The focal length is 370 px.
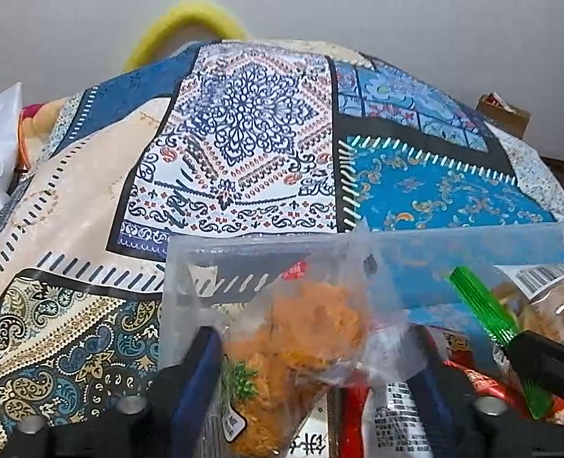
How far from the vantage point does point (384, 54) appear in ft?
3.800

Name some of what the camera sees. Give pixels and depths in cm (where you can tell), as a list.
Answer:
- blue patchwork quilt (253, 142): 32.3 cm
- clear plastic bin (253, 261)

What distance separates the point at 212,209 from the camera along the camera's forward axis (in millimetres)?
280

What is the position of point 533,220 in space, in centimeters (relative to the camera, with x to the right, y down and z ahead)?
(23.7, -1.0, 28.8)

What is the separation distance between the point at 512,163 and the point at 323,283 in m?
0.366

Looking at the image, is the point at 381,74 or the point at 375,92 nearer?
the point at 375,92

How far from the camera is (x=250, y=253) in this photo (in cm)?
16.2

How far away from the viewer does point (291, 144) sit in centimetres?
32.6

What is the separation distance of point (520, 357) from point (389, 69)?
440 millimetres

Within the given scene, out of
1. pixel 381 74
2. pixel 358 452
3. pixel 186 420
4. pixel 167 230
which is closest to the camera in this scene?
pixel 186 420

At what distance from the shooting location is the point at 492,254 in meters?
0.182

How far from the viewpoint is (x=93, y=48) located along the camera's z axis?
1019mm

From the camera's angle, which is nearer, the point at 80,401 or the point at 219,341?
the point at 219,341

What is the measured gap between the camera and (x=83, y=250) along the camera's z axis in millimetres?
230

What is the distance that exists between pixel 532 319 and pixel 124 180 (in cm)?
27.7

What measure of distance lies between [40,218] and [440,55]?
134.7cm

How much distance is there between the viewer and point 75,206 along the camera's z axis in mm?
257

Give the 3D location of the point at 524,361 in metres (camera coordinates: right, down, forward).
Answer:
(0.095, 0.052, 0.114)
